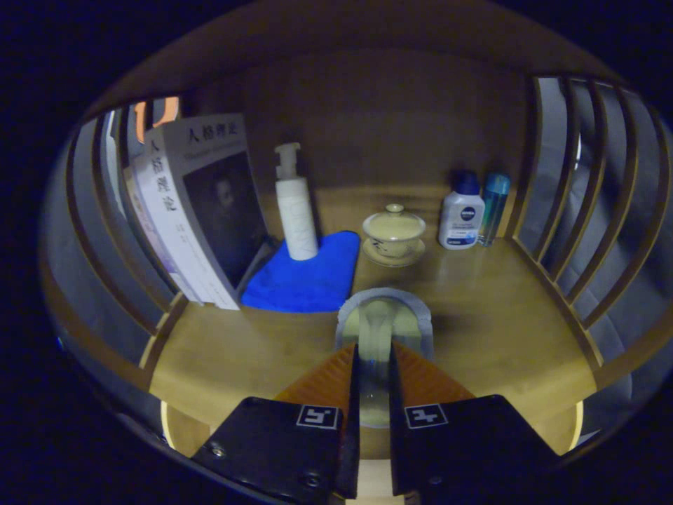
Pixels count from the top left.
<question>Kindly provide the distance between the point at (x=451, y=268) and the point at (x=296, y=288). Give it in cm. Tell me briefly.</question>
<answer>Approximately 19.6 cm.</answer>
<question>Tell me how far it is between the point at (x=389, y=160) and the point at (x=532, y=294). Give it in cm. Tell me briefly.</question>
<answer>I'd say 27.9 cm.</answer>
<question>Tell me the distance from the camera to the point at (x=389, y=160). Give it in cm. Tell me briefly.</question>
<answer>Looks like 28.0 cm.</answer>
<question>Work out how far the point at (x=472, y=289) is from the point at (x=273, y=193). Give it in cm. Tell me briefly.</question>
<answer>That's roughly 32.5 cm.</answer>
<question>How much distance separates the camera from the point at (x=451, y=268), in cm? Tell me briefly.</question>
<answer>Somewhere near 26.4 cm.</answer>
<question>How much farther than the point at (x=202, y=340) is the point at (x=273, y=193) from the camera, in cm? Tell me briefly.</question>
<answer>Looks like 12.1 cm.</answer>
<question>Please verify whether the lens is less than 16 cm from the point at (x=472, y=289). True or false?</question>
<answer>false</answer>
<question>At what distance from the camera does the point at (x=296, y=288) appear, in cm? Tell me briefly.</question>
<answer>That's 26.1 cm.</answer>
